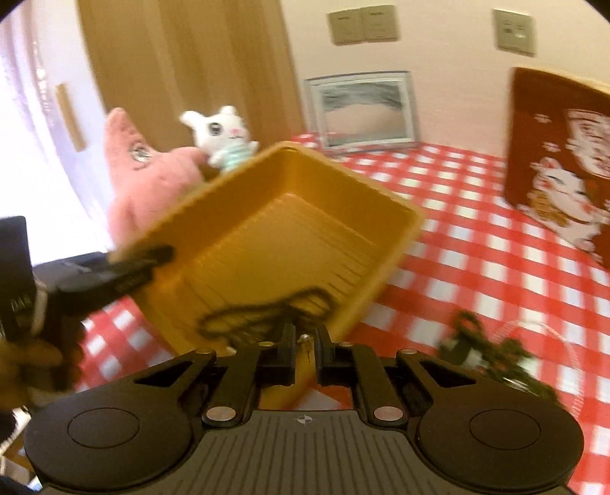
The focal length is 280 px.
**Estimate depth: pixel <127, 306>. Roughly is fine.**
0.35 m.

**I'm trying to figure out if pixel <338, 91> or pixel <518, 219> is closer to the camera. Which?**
Pixel <518, 219>.

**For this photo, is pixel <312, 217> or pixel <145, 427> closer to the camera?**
Pixel <145, 427>.

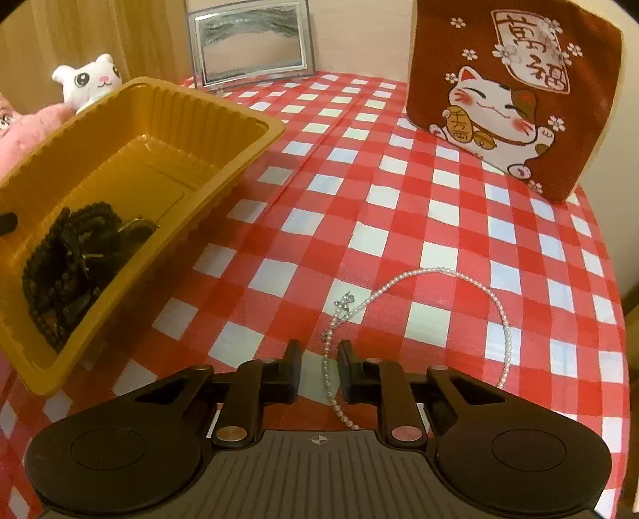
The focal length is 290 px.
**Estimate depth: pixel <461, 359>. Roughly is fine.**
0.16 m.

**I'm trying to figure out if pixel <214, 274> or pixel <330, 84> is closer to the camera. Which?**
Pixel <214, 274>.

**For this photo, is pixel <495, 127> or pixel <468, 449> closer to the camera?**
Pixel <468, 449>.

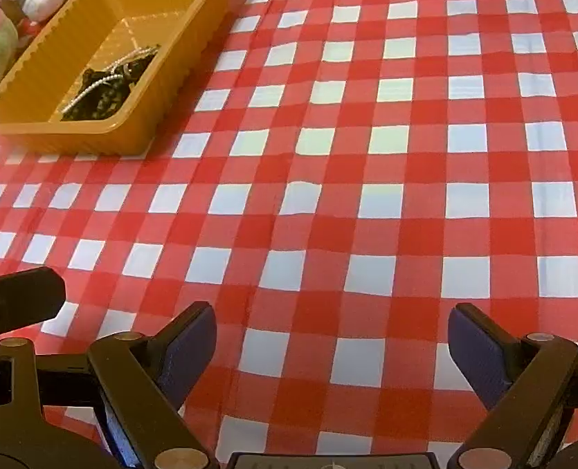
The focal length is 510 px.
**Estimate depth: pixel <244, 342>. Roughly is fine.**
0.30 m.

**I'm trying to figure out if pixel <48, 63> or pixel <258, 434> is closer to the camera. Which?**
Pixel <258, 434>.

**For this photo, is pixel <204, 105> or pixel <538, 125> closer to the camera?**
Pixel <538, 125>.

